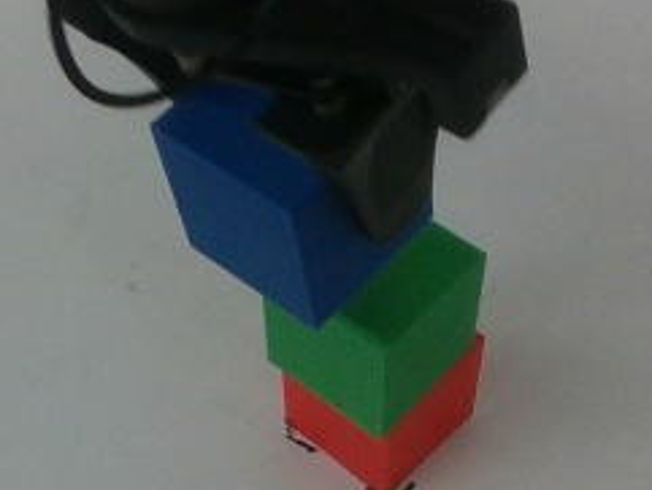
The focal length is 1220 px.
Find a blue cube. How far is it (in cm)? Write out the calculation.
Pixel: (269, 223)
Endpoints: (161, 118), (372, 274)
Size in the image = √((372 - 161)² + (274 - 118)²) = 262 px
Physical size ≈ 7.1 cm
Distance from the camera = focal length × physical size / size in the image = 1220 × 7.1 / 262 = 33.1 cm
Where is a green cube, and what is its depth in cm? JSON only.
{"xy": [382, 350], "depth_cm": 36.8}
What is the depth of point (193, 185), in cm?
32.0
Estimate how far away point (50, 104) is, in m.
0.57
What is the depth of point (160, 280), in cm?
50.5
